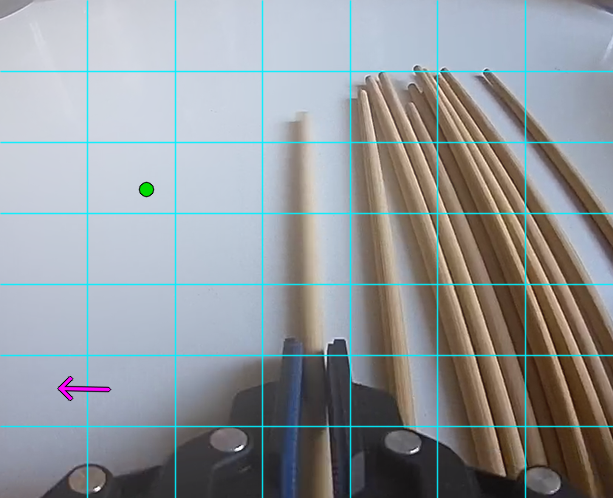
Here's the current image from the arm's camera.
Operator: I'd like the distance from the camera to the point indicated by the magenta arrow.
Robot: 12.4 cm.
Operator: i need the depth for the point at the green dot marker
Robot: 16.9 cm.
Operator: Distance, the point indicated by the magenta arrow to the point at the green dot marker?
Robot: 8.2 cm.
